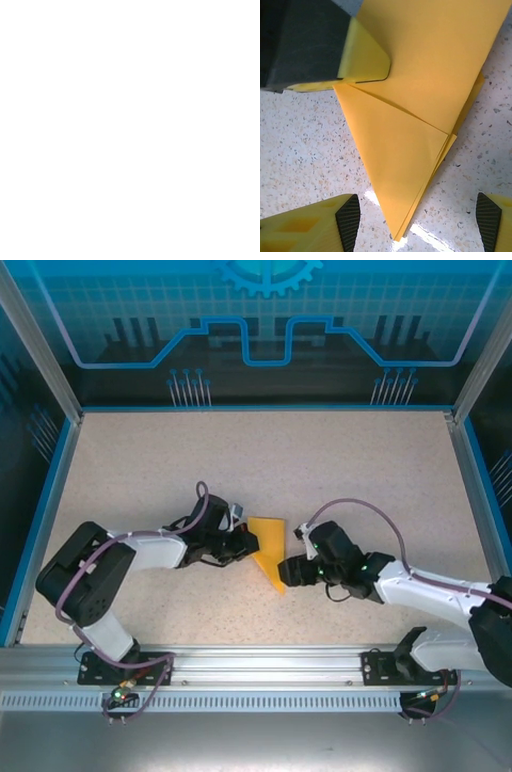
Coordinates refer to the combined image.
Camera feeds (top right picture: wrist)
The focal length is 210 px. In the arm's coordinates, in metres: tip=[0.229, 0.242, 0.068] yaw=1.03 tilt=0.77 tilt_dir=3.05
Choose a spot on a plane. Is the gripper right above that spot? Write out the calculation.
Plane: pixel (409, 136)
Where the gripper would land: (450, 193)
Gap right in the image ≈ -0.021 m
Gap up in the image ≈ 0.039 m
Image right, in the arm's axes = (cos(yaw), sin(yaw)) = (cos(1.03), sin(1.03)) = (0.515, 0.857)
Image up, in the arm's axes = (-sin(yaw), cos(yaw)) = (-0.857, 0.515)
Move = gap right × image right + gap up × image up = -0.021 × (0.515, 0.857) + 0.039 × (-0.857, 0.515) = (-0.044, 0.002) m
Goal = tip + move = (0.229, 0.242) + (-0.044, 0.002) = (0.185, 0.244) m
Distance to move = √((-0.044)² + 0.002²) = 0.044 m
Lined up (within 0.02 m)? 0.044 ≥ 0.02, so no
